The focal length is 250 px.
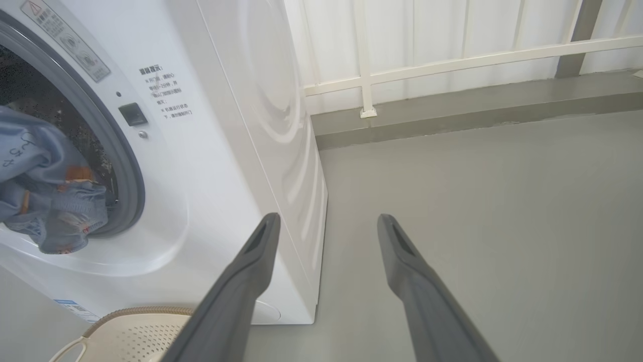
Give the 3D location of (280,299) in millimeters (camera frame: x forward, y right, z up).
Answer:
(407, -64, -193)

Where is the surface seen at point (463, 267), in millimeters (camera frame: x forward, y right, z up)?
(510, 303, -177)

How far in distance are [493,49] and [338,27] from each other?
21.92 inches

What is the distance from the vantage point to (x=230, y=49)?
0.25 meters

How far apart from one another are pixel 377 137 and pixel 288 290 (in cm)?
71.5

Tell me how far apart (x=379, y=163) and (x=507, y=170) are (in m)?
0.38

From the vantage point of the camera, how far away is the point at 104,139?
26.4 cm

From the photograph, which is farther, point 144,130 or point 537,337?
point 537,337

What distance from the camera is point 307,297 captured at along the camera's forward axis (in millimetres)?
437

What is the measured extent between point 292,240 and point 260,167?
0.466 ft

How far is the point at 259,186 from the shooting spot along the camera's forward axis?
29.6cm

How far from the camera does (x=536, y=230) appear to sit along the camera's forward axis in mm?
538

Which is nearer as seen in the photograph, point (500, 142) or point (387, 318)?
point (387, 318)

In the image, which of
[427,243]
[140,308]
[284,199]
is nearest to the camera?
[284,199]

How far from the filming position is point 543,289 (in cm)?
43.7

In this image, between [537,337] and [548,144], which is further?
[548,144]

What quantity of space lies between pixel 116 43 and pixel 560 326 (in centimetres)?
69.0

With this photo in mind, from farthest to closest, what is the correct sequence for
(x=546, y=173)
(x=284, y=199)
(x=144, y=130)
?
(x=546, y=173) → (x=284, y=199) → (x=144, y=130)

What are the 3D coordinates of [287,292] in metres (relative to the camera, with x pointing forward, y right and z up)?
(0.392, -0.050, -0.174)

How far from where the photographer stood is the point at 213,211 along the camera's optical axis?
0.29 m

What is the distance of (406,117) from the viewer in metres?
0.94

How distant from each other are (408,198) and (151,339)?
0.68 m

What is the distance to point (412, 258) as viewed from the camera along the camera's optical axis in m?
0.08
